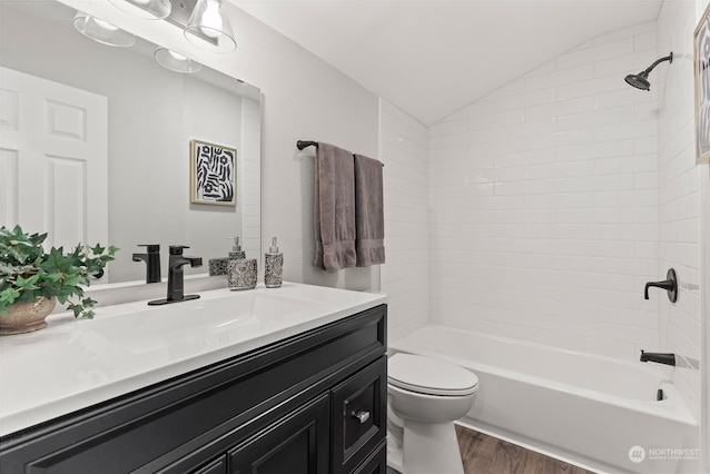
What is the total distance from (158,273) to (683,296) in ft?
6.84

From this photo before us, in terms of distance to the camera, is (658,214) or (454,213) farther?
(454,213)

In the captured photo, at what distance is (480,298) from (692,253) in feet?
4.64

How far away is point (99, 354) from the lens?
2.12ft

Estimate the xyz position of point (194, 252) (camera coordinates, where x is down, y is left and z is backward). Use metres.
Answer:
(0.06, 0.59, -1.26)

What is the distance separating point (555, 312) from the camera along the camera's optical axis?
236 cm

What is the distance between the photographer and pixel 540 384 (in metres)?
1.81

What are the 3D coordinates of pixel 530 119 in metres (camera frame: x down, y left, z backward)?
(-0.84, -1.25, -2.44)

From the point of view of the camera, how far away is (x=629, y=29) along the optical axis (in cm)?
211

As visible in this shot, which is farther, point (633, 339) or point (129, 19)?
point (633, 339)

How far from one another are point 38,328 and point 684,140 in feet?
7.58

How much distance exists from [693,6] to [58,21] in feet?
7.08

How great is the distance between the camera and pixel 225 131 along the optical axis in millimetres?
1360

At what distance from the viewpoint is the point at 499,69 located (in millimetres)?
2346

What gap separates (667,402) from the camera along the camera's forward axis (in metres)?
1.59

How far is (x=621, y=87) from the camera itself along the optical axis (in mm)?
2133

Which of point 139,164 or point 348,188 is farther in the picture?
point 348,188

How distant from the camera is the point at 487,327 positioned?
2620 mm

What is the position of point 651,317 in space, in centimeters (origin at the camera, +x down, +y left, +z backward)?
(49, -179, -206)

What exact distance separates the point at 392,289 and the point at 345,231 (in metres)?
0.78

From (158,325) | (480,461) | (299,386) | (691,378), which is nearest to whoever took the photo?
(299,386)

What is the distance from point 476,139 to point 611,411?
75.1 inches

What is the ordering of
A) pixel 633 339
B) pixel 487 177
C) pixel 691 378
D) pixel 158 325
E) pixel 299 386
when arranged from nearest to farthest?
1. pixel 299 386
2. pixel 158 325
3. pixel 691 378
4. pixel 633 339
5. pixel 487 177
